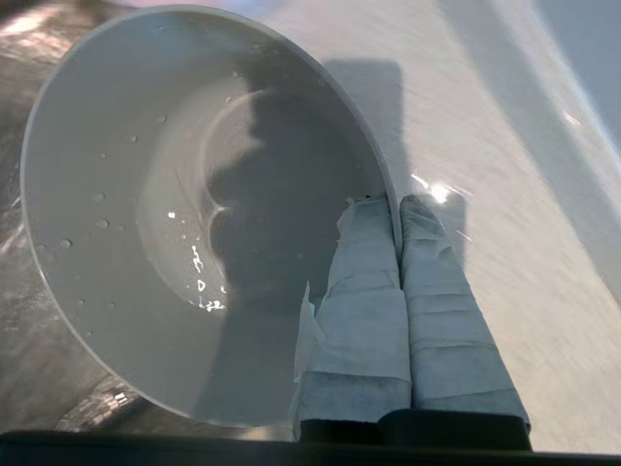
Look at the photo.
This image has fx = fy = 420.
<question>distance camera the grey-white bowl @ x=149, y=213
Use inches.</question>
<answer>7.3 inches</answer>
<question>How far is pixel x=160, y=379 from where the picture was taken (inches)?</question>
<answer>6.5 inches</answer>
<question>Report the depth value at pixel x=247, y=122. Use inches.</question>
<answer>6.8 inches</answer>
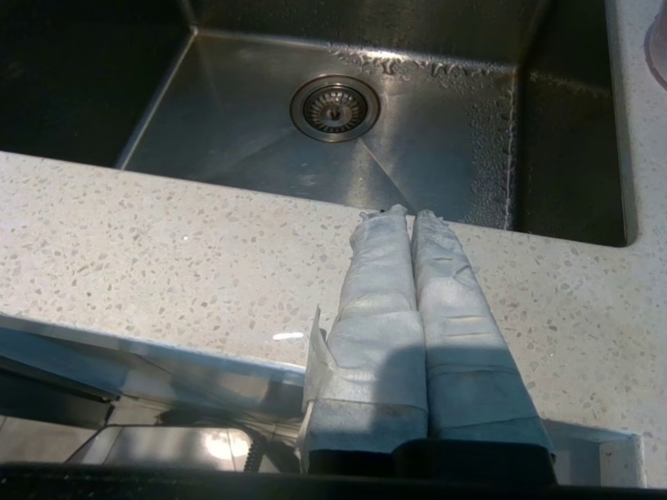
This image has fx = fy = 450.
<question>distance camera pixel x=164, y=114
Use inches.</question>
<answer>22.8 inches</answer>
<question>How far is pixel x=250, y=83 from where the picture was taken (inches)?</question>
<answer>23.1 inches</answer>
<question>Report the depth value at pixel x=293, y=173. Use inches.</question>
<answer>20.1 inches</answer>
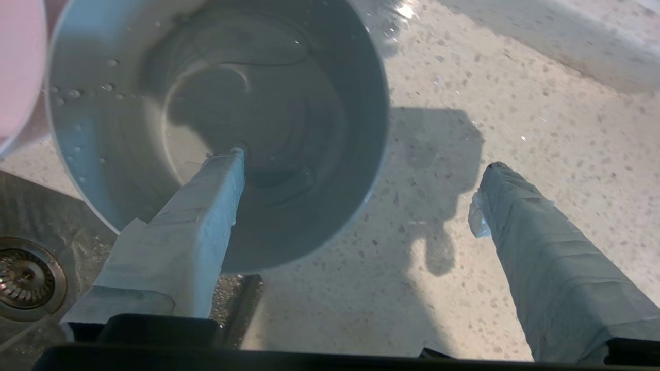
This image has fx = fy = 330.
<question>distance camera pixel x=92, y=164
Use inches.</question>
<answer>5.3 inches</answer>
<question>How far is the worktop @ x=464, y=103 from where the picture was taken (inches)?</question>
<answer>6.7 inches</answer>
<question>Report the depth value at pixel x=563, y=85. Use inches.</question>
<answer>6.6 inches</answer>
